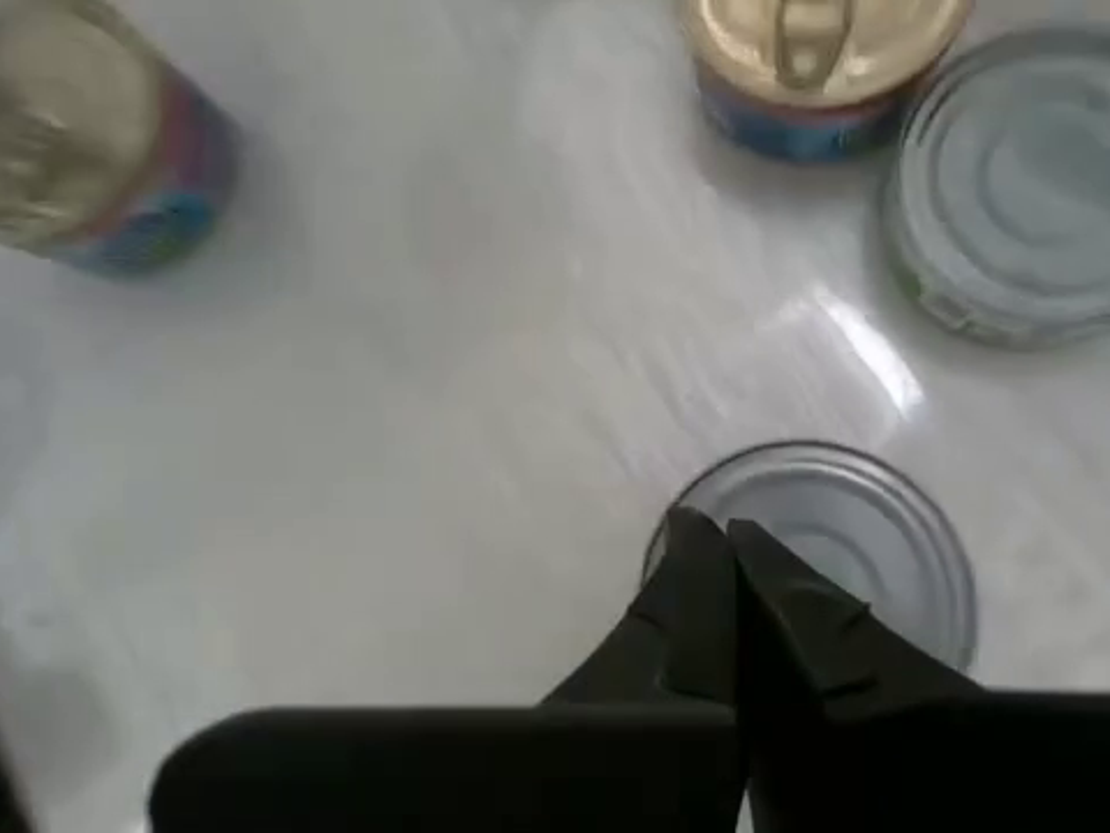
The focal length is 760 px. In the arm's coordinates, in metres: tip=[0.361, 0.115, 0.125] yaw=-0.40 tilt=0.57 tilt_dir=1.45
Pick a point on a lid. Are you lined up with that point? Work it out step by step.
Lid: pixel (810, 54)
Spot straight below the gripper: (755, 557)
Error right in the image ≈ 0.019 m
Error up in the image ≈ 0.135 m
Image right, in the arm's axes = (cos(yaw), sin(yaw)) = (cos(-0.40), sin(-0.40)) = (0.921, -0.389)
Image up, in the arm's axes = (-sin(yaw), cos(yaw)) = (0.389, 0.921)
Move = error right × image right + error up × image up = 0.019 × (0.921, -0.389) + 0.135 × (0.389, 0.921) = (0.070, 0.117) m
New position = tip + move = (0.361, 0.115) + (0.070, 0.117) = (0.431, 0.232) m
Length of the move = √(0.070² + 0.117²) = 0.136 m
Lined up (within 0.02 m)? 0.136 ≥ 0.02, so no
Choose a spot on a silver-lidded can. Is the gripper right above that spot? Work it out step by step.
Silver-lidded can: pixel (1062, 183)
Spot straight below the gripper: (755, 557)
Error right in the image ≈ 0.084 m
Error up in the image ≈ 0.099 m
Image right, in the arm's axes = (cos(yaw), sin(yaw)) = (cos(-0.40), sin(-0.40)) = (0.921, -0.389)
Image up, in the arm's axes = (-sin(yaw), cos(yaw)) = (0.389, 0.921)
Move = error right × image right + error up × image up = 0.084 × (0.921, -0.389) + 0.099 × (0.389, 0.921) = (0.116, 0.059) m
New position = tip + move = (0.361, 0.115) + (0.116, 0.059) = (0.477, 0.174) m
Length of the move = √(0.116² + 0.059²) = 0.130 m
Lined up (within 0.02 m)? 0.130 ≥ 0.02, so no
